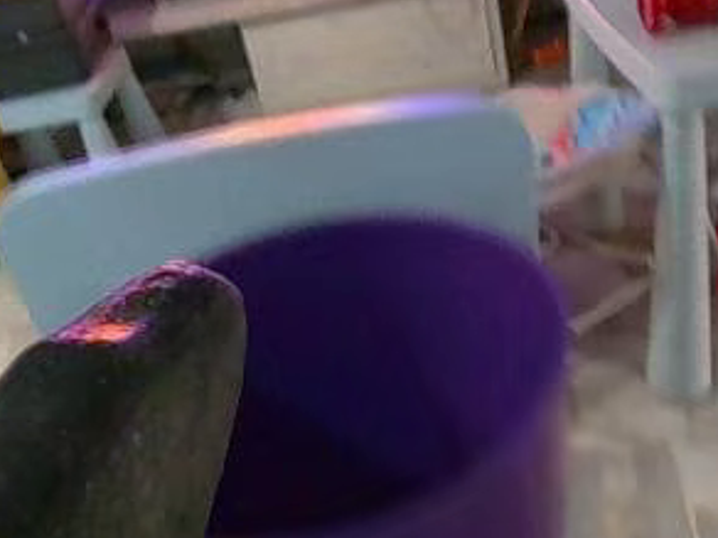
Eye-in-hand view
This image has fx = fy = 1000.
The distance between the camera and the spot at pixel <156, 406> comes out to seventy-eight millimetres.
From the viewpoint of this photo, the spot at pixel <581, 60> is one thousand four hundred sixty-two millimetres away.
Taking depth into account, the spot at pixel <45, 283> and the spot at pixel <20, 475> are six hundred fifty-nine millimetres apart.
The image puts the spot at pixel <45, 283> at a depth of six hundred ninety-nine millimetres.
